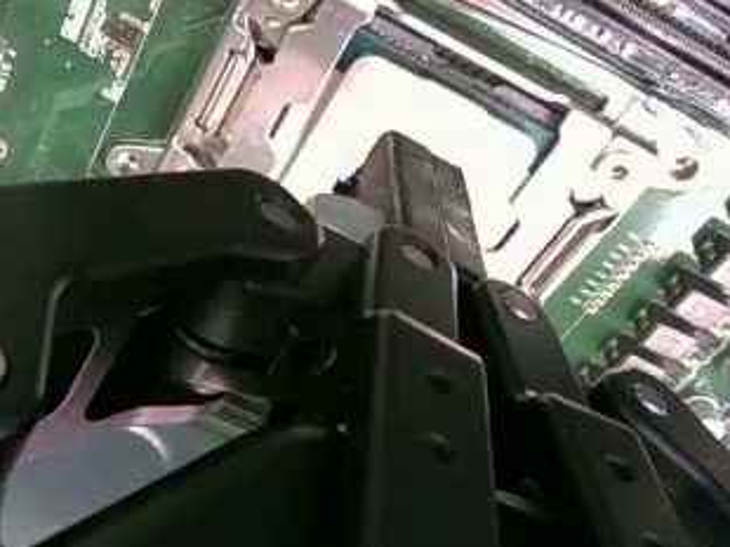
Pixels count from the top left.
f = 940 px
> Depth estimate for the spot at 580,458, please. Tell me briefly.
Looks like 96 millimetres.
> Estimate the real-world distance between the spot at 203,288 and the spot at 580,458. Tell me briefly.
About 45 millimetres, straight-line.
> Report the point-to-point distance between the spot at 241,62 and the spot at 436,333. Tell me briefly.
roughly 81 millimetres
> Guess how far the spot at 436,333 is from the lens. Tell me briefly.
About 110 millimetres from the camera.
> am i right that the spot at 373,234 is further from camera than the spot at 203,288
yes
